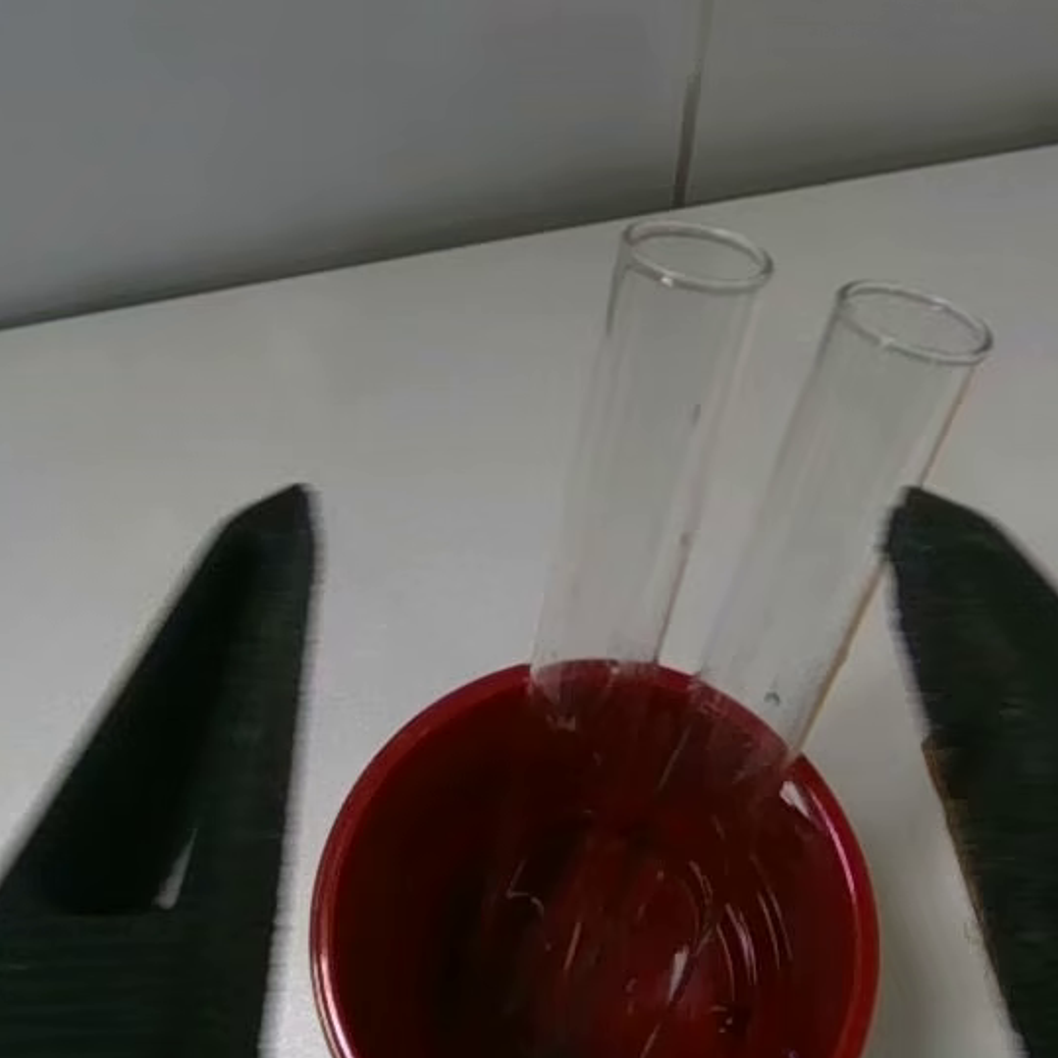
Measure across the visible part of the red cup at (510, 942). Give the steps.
Actual span ≈ 8.1 cm
Edge pixels: (316, 879), (859, 1057)
Apparent span = √((859 − 316)² + (1057 − 879)²) = 571 px
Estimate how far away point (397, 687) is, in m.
0.295
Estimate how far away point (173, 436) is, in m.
0.326
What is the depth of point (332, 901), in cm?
18.7
